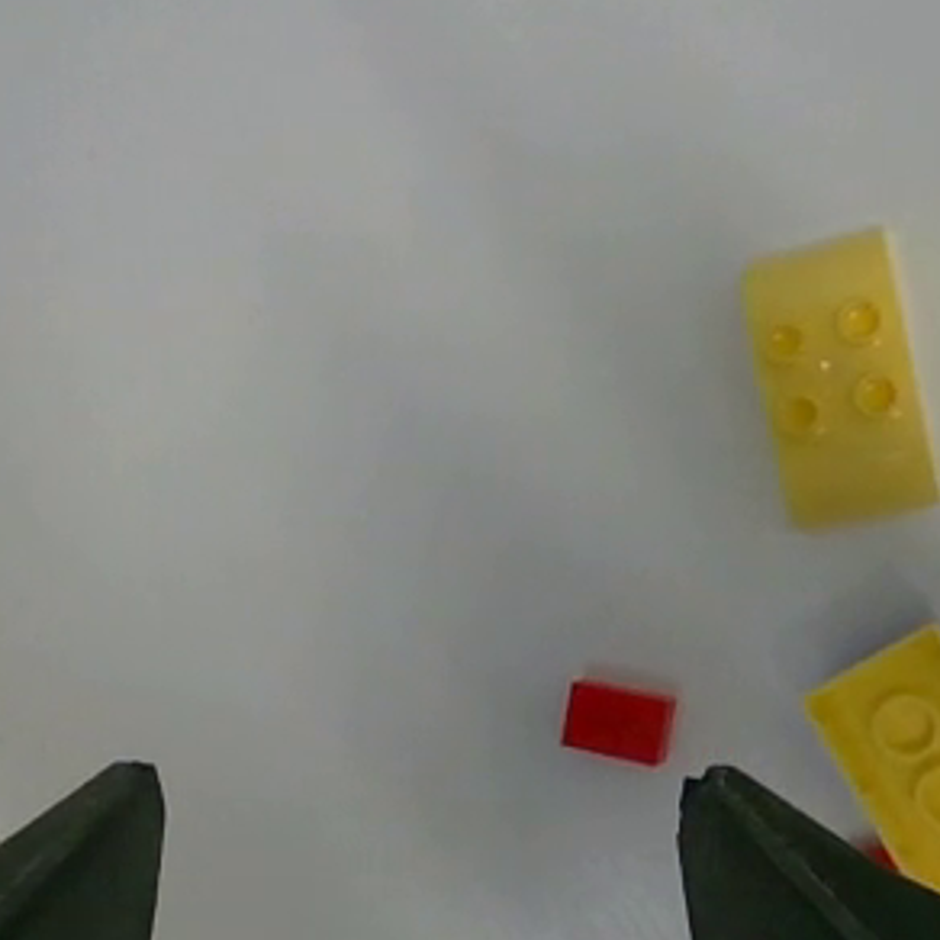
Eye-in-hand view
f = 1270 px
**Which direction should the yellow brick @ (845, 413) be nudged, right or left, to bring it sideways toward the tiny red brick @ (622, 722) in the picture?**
left

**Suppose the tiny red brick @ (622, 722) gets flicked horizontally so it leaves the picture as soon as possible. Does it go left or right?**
right

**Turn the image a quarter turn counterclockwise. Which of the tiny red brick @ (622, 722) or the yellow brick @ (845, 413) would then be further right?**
the tiny red brick

